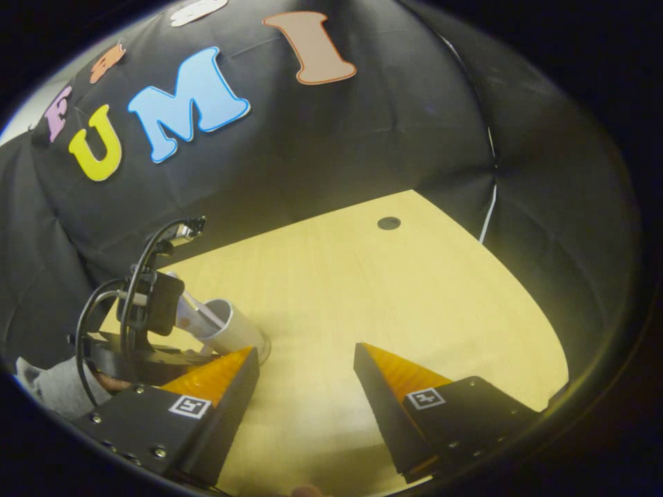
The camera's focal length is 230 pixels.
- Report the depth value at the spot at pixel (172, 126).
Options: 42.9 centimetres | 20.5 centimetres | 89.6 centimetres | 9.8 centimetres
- 42.9 centimetres
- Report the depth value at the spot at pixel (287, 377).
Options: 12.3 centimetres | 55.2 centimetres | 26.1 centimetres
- 26.1 centimetres
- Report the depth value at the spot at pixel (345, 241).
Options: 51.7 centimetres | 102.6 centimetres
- 51.7 centimetres
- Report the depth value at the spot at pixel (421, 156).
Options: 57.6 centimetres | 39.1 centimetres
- 57.6 centimetres
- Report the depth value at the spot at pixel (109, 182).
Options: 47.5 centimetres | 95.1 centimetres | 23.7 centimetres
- 47.5 centimetres
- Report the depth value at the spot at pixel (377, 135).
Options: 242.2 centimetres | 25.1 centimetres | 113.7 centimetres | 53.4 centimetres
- 53.4 centimetres
